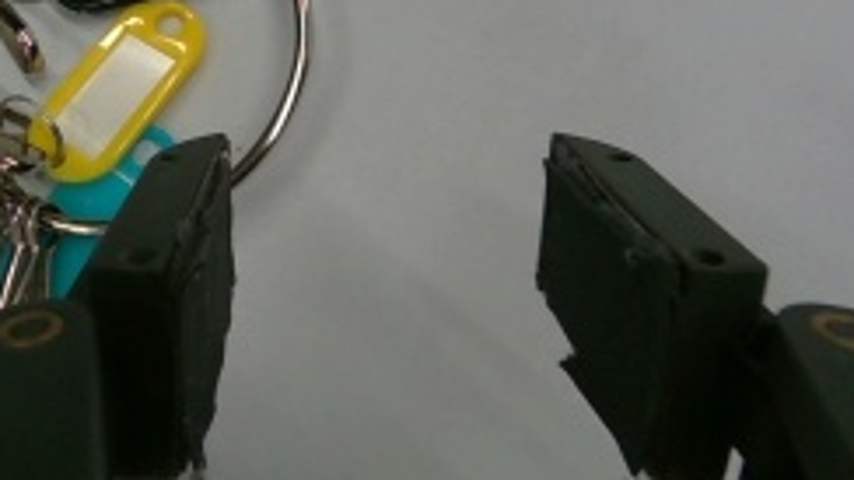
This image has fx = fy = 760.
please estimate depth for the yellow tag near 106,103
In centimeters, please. About 16 cm from the camera.
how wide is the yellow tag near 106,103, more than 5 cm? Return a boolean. False
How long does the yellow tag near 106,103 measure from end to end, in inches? It's about 2 in long.
